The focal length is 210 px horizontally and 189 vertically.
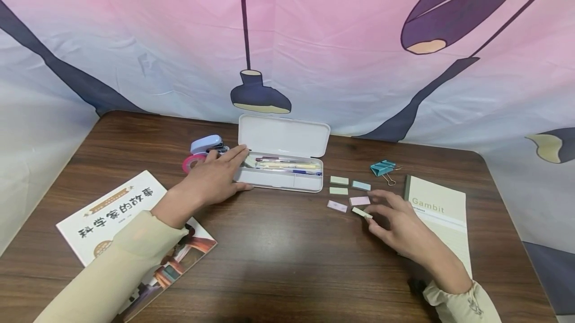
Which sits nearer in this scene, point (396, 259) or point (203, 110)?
point (396, 259)

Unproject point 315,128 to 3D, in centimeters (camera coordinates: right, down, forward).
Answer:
(4.7, -8.2, 47.3)

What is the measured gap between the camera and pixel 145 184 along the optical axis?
42.5cm

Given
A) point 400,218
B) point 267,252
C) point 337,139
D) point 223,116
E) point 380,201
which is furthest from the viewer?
point 337,139

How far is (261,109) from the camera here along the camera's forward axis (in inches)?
16.58

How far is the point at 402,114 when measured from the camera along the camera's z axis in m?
0.427

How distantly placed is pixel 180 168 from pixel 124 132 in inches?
7.15

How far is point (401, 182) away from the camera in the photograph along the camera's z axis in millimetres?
510

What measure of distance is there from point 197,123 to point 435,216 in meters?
0.614

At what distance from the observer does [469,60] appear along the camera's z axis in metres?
0.294

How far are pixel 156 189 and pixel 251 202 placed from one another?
191 millimetres

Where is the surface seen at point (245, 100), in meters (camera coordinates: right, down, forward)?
(-0.090, -0.124, 0.387)

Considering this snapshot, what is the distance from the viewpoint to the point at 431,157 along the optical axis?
55.8 centimetres

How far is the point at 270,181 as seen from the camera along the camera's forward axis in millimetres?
463

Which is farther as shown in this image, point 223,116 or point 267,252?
point 223,116

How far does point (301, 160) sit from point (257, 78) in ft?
0.780

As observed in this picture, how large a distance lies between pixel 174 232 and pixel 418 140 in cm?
57.2

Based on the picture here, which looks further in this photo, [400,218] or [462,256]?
[462,256]

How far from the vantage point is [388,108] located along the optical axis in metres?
0.412

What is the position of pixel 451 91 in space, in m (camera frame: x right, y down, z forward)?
(0.268, -0.131, 0.360)

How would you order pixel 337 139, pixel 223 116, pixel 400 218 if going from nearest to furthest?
pixel 400 218
pixel 223 116
pixel 337 139

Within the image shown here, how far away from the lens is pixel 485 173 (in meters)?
0.549

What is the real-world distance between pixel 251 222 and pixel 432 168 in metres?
0.465
